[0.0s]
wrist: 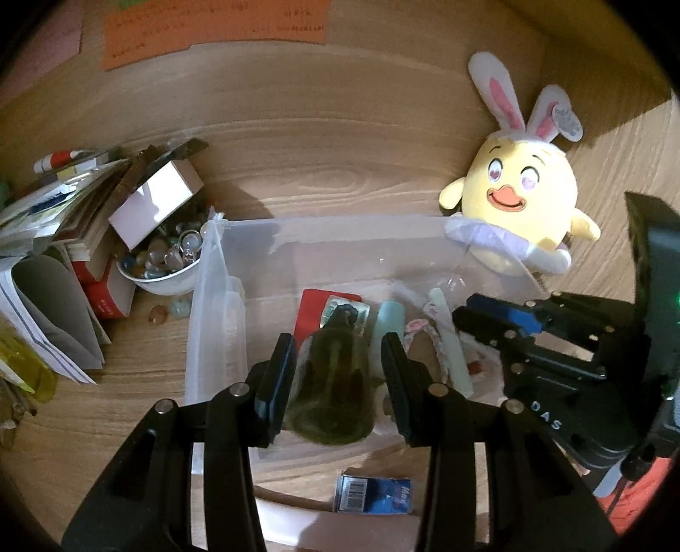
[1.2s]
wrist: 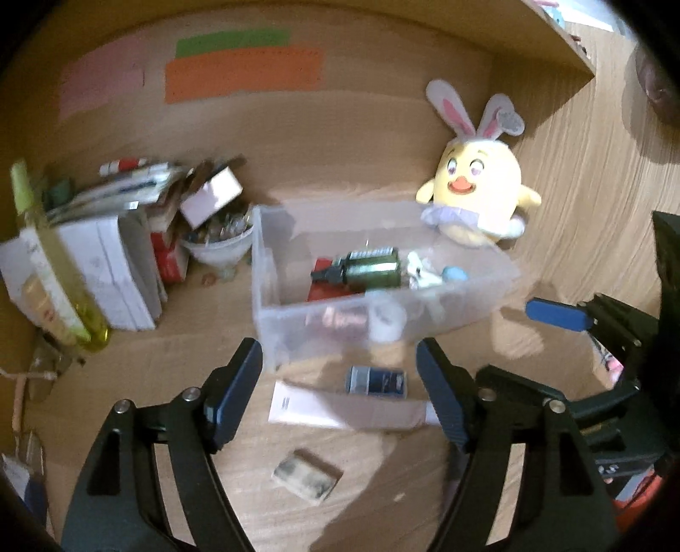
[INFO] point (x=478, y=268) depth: 0.286 m
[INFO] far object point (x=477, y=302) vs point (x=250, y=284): point (x=250, y=284)
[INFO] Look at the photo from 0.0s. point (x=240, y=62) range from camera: 0.156 m
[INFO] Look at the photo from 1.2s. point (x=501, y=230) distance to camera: 0.304 m
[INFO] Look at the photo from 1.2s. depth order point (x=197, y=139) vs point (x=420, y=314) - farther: point (x=197, y=139)
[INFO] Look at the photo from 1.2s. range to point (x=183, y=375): 0.195 m
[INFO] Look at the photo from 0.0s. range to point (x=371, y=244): 0.223 m
